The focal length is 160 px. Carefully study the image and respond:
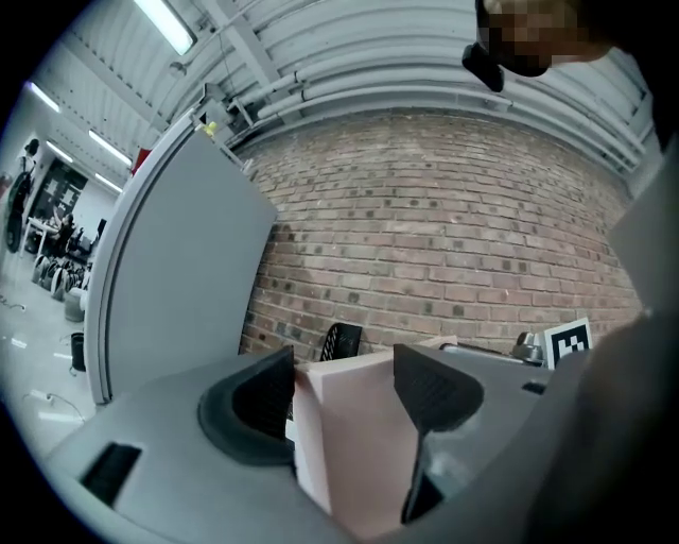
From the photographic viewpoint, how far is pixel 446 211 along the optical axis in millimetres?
551

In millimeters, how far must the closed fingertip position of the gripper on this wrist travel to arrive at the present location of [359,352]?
462

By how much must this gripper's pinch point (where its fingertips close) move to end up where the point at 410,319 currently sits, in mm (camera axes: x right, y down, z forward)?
(218, 112, 382)

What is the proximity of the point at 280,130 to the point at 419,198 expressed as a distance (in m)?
1.534

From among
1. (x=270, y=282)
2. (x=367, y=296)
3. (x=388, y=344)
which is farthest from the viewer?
(x=270, y=282)

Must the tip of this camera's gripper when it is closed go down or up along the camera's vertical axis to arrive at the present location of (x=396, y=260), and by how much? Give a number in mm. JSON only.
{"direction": "up", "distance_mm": 84}

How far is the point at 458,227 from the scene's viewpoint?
1.705 feet

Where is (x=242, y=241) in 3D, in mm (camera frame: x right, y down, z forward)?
(-386, -107, 561)

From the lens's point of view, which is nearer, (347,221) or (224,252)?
(224,252)

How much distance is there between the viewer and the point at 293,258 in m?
0.695

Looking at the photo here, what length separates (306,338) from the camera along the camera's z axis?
0.575 meters

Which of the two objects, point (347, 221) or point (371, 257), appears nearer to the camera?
point (371, 257)

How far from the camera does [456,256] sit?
497 mm

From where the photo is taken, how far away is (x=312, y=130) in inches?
40.22

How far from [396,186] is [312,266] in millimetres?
510

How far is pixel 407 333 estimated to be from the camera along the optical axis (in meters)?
0.482

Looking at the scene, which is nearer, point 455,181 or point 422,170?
point 455,181

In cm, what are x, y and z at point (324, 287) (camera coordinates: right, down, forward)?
(-6.8, 7.0, 61.3)

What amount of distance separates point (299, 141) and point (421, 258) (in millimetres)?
1205

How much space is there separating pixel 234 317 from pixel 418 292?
693mm

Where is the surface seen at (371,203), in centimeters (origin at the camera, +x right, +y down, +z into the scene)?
(13.1, -28.5, 65.8)

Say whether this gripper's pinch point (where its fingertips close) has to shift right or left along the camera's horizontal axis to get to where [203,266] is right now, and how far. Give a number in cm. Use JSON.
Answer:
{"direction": "left", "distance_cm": 45.3}

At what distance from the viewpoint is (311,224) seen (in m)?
0.721

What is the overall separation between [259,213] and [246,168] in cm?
70.3

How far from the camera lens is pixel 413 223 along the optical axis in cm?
57.9

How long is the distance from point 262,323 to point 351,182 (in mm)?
782

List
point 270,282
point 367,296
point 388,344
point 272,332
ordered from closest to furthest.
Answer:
point 388,344 < point 367,296 < point 272,332 < point 270,282
